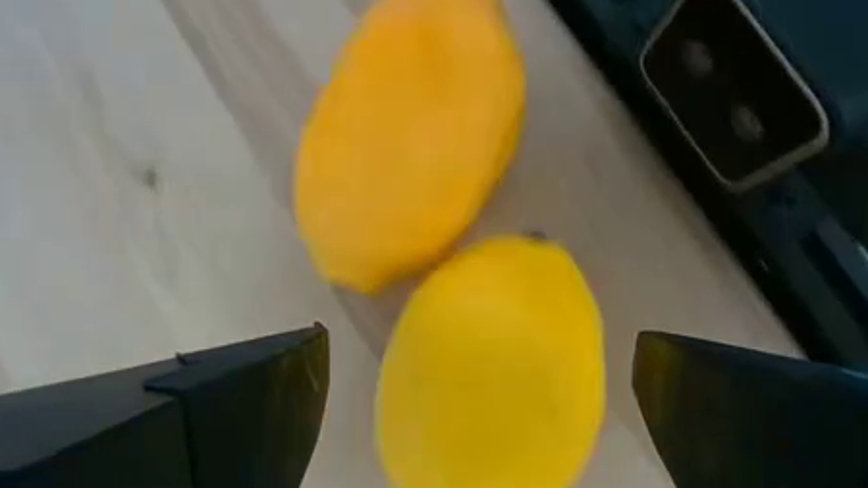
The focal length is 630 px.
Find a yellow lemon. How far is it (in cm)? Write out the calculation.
Location: (488, 400)
Edges: (379, 391), (602, 391)
Size in pixels = 602 - 379 = 223 px
Real size ≈ 4.8 cm
Distance = focal length * real size / size in pixels = 630 * 4.8 / 223 = 13.6 cm
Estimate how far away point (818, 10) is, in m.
0.121
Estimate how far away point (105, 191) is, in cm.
18.7
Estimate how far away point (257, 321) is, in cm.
17.6
